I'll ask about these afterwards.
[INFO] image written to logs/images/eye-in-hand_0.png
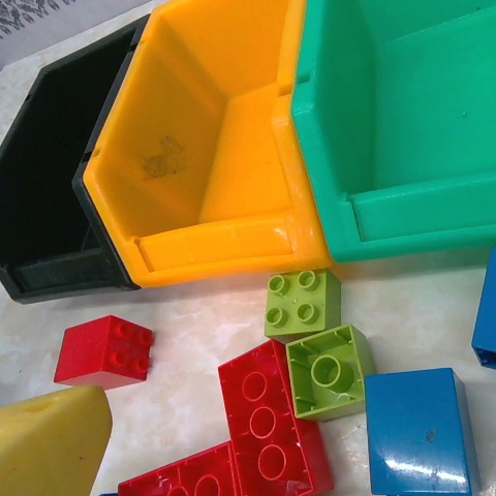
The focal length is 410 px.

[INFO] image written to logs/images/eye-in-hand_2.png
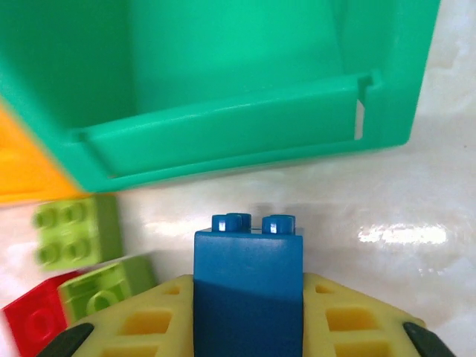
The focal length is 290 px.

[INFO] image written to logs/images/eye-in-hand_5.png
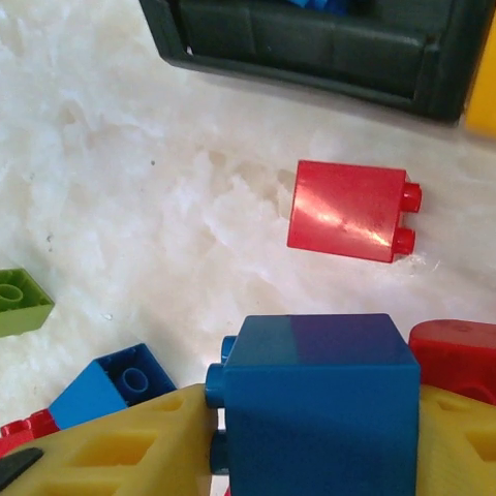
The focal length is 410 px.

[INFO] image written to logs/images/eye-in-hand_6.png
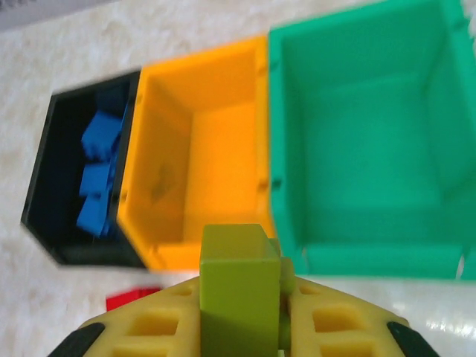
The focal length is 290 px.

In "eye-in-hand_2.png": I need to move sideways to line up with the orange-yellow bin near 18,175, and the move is 9 centimeters to the left.
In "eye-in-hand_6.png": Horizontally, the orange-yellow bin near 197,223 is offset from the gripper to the left.
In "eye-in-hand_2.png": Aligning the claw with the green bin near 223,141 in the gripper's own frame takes 1 centimeter to the left and 4 centimeters up.
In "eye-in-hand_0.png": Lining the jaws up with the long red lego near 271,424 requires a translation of 2 centimeters to the left and 7 centimeters down.
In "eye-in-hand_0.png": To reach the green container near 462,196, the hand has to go right.
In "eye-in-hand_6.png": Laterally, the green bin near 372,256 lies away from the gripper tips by 9 centimeters to the right.
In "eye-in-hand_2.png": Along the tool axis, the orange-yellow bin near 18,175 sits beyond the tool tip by 4 centimeters.
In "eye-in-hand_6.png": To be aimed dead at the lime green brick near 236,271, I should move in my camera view up.
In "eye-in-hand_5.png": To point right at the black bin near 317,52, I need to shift 0 centimeters to the right and 7 centimeters up.
